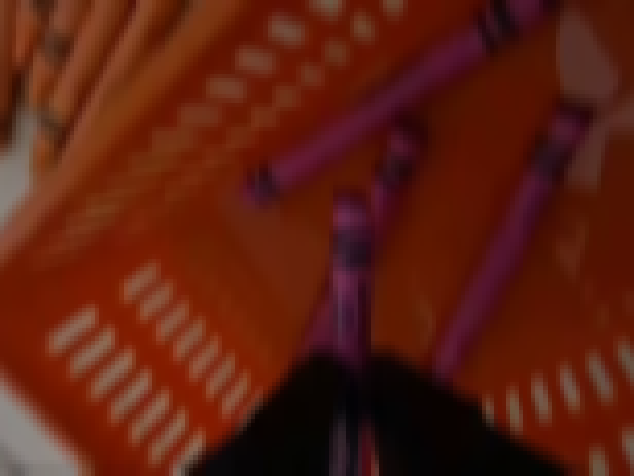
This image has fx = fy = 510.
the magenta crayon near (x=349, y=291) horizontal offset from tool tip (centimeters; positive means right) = -0.3
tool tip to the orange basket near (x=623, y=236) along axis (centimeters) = 1.7
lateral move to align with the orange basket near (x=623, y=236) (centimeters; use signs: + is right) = +6.1
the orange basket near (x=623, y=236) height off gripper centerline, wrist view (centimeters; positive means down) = -2.7
